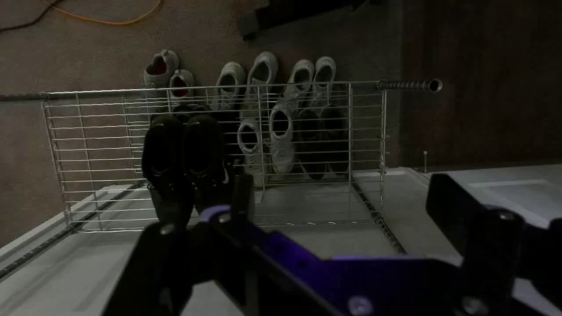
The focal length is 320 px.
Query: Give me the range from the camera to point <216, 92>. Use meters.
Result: In camera coordinates, point <216, 92> has a depth of 1.274 m.
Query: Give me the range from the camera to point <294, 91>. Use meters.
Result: In camera coordinates, point <294, 91> has a depth of 1.265 m.
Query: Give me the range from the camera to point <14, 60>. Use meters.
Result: In camera coordinates, point <14, 60> has a depth of 1.307 m.
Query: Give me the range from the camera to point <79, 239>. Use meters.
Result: In camera coordinates, point <79, 239> has a depth of 0.923 m.
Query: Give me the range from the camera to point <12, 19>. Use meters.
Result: In camera coordinates, point <12, 19> has a depth of 1.274 m.
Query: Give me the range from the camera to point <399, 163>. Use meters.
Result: In camera coordinates, point <399, 163> has a depth of 1.398 m.
